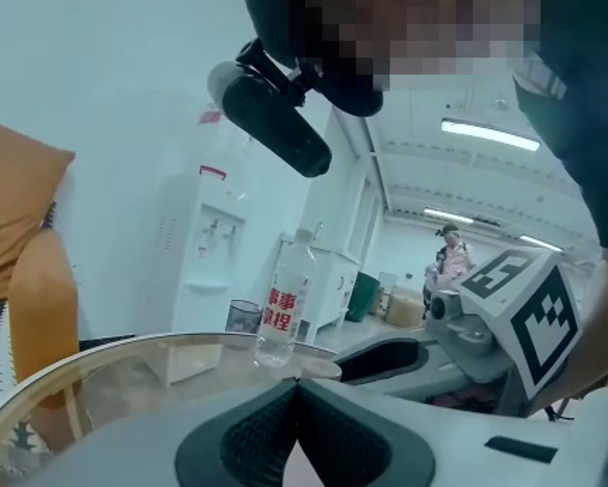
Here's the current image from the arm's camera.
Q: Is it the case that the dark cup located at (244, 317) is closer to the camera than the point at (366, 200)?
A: Yep
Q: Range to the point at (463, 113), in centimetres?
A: About 235cm
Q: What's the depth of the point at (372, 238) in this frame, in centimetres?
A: About 532cm
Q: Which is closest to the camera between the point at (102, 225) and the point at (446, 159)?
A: The point at (102, 225)
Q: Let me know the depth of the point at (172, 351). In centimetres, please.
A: About 30cm
